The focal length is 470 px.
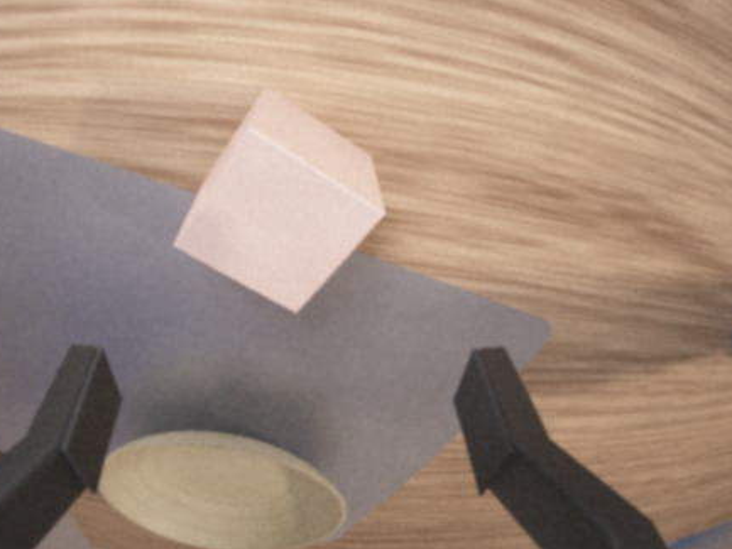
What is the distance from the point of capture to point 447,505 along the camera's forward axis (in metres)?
0.381

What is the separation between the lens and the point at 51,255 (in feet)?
0.659

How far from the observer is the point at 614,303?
0.824ft

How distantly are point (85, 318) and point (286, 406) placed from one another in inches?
5.12

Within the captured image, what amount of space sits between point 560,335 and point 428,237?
0.112 m

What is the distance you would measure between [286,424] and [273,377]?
4.7 cm

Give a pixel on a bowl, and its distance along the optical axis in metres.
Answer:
(222, 492), 0.336 metres

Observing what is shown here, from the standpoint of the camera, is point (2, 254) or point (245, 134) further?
point (2, 254)

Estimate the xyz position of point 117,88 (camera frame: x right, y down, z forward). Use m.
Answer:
(-0.098, -0.074, 0.159)

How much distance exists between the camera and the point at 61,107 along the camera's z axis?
0.159 meters

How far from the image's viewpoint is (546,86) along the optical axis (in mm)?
175

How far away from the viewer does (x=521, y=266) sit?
9.00 inches

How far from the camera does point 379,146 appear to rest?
0.610 feet

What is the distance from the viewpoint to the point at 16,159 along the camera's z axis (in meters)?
0.168

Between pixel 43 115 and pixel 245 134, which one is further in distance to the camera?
pixel 43 115

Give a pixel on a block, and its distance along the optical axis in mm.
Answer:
(283, 203), 142 mm

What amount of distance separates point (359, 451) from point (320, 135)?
0.229m

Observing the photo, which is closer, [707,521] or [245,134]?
[245,134]

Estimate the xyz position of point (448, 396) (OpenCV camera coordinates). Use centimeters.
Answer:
(5.2, 7.5, 28.3)
